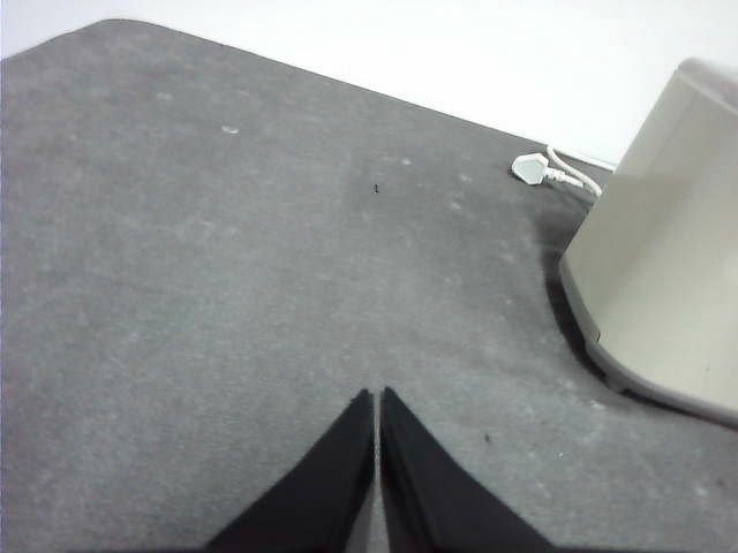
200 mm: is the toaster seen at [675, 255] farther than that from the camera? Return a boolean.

True

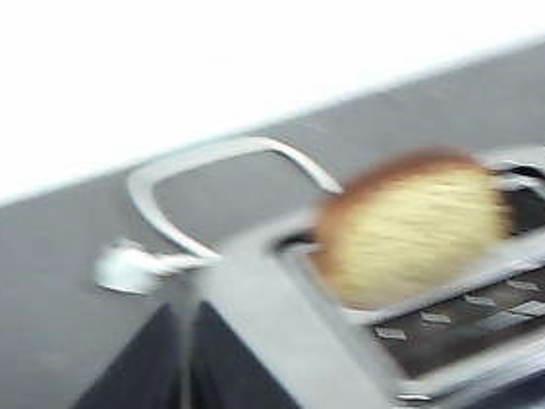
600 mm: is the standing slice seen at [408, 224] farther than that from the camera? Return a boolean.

False

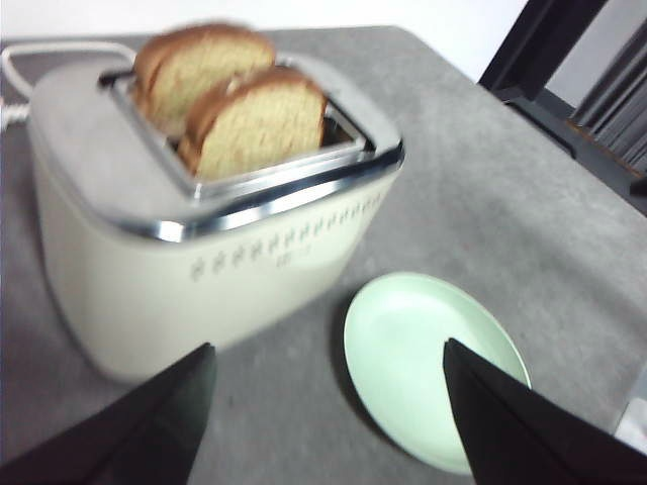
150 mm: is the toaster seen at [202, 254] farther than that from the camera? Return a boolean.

True

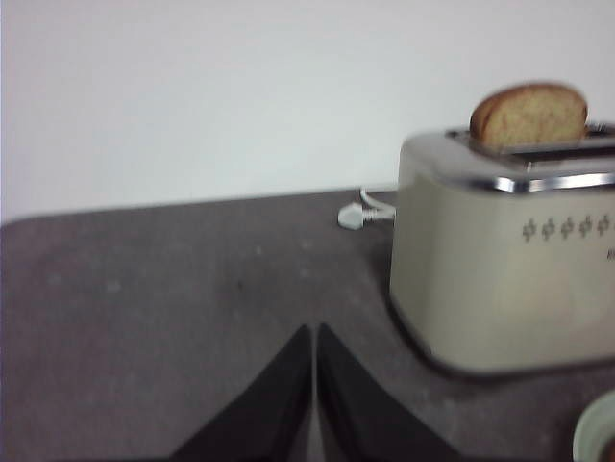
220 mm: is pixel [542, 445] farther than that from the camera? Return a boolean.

True

